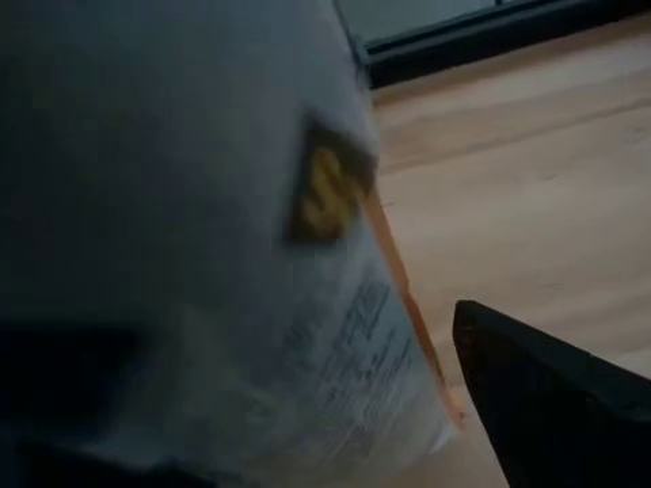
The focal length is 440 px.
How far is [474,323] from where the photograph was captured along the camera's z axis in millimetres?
96

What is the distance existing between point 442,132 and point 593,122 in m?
0.073

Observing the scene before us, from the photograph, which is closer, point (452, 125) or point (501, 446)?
point (501, 446)

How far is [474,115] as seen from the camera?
23.6 cm

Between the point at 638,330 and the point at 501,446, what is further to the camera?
the point at 638,330

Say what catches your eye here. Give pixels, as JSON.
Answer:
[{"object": "cereal box", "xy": [193, 202]}]

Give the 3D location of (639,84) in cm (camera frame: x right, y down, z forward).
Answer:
(16.1, -8.2, 22.6)

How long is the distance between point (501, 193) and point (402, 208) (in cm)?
4.7

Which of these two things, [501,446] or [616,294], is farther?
[616,294]

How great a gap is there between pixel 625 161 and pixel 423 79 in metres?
0.113

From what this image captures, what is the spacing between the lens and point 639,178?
0.655ft

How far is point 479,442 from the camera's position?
0.513 ft

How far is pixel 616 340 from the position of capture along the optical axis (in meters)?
0.166

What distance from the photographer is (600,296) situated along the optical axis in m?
0.176

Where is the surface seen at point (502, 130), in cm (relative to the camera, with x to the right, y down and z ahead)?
(9.1, -5.8, 22.8)

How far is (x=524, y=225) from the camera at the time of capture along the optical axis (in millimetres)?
198

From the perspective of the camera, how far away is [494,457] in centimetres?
15.3

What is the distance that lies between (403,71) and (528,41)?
0.240 ft
